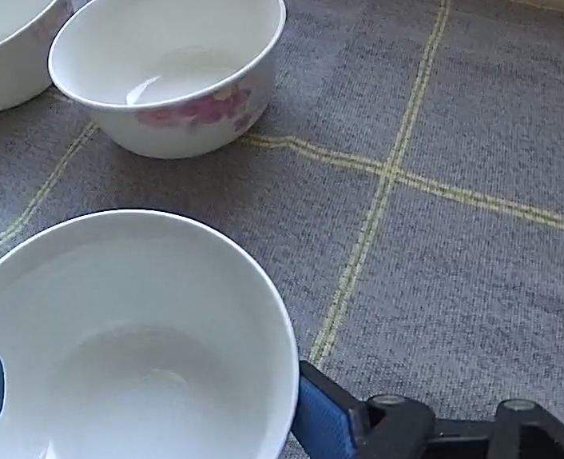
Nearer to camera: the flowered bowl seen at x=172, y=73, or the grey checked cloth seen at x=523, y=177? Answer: The grey checked cloth
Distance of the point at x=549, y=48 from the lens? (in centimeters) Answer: 29.5 cm
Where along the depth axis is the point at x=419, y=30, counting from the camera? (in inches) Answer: 12.3 in
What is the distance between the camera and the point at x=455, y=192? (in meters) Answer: 0.244 m
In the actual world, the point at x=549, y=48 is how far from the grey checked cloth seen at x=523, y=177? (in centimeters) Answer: 10.0 cm
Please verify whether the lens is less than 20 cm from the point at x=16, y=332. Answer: Yes
